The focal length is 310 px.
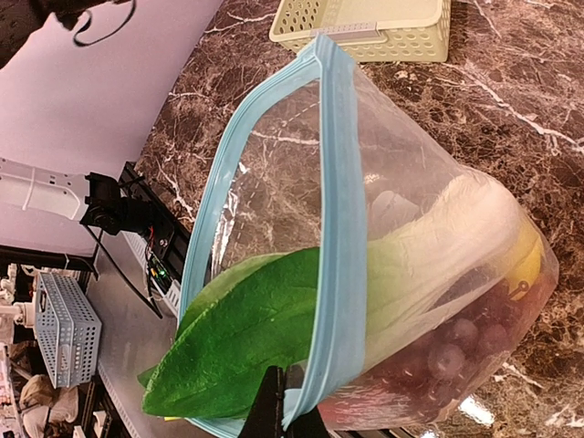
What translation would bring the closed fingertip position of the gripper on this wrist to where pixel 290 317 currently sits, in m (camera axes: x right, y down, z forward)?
(0.002, -0.012, 0.030)

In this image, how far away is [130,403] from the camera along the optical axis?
1.760 feet

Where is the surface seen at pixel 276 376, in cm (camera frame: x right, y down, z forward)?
(-0.2, 4.5, 8.2)

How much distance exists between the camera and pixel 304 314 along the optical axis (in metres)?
0.125

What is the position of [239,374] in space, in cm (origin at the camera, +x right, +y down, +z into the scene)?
(-1.8, 6.2, 11.4)

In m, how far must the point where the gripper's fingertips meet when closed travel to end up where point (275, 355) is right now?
0.023

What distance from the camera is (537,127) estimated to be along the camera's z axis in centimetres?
22.6

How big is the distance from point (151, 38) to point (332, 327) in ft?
2.346

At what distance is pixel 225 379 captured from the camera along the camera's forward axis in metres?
0.113

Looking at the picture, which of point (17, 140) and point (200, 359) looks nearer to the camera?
point (200, 359)

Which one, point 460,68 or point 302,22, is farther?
point 302,22

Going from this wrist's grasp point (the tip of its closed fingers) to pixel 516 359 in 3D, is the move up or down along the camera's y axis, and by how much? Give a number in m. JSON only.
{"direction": "down", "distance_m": 0.075}

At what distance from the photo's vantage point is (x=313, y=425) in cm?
6.1

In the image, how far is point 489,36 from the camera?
0.260 meters

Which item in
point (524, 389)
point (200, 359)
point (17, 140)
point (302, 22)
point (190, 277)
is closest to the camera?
point (200, 359)

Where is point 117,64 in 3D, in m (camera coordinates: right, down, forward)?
(-0.354, -0.330, 0.545)

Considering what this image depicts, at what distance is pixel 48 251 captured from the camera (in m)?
0.632

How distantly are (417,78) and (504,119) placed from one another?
0.110m

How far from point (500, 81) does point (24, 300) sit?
1524 millimetres

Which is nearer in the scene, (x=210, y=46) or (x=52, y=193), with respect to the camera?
(x=52, y=193)

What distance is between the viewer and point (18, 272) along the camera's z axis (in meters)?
0.872

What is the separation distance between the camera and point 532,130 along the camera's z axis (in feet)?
0.755

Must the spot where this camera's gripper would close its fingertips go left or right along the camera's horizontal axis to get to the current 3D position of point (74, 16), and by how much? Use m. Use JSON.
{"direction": "left", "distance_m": 0.208}

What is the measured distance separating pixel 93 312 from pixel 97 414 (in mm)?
280

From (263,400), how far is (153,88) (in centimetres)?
71.9

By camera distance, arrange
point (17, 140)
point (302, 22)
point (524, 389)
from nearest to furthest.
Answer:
point (524, 389), point (302, 22), point (17, 140)

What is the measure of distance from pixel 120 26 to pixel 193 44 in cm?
18.4
